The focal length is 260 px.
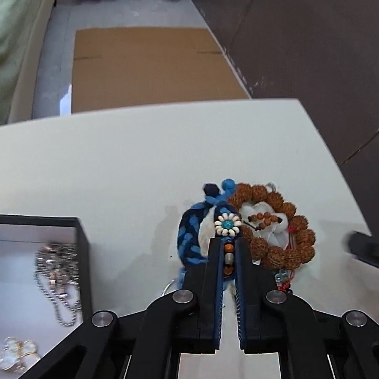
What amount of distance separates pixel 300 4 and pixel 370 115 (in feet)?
1.449

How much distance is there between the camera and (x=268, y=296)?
0.262 feet

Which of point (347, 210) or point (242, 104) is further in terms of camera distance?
point (242, 104)

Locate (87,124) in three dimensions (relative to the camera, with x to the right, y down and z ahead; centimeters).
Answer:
(-10.7, -6.6, 25.1)

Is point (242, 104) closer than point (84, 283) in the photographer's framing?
No

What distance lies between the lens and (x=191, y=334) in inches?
2.76

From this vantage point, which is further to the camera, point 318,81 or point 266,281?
point 318,81

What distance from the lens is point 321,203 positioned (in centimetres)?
26.9

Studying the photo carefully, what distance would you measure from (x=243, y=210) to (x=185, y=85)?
0.821 meters

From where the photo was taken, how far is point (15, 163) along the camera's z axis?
0.698 ft

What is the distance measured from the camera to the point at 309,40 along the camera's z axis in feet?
2.125

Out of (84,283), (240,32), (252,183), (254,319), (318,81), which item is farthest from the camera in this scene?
(240,32)

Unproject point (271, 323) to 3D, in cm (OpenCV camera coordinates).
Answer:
(2.5, 4.3, 7.2)

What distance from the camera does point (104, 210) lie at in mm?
218

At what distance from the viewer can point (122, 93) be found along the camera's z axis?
2.814 feet

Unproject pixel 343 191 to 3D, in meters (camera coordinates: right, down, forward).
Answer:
(0.190, 0.004, 0.283)

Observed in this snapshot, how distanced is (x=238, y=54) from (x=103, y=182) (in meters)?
1.011

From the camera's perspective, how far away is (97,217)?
0.214m

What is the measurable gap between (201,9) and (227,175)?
4.601 feet

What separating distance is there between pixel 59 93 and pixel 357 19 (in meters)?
0.972

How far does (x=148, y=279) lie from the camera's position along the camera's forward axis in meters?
0.201

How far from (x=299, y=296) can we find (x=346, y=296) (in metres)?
0.063

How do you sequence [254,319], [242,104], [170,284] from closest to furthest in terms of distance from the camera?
[254,319]
[170,284]
[242,104]
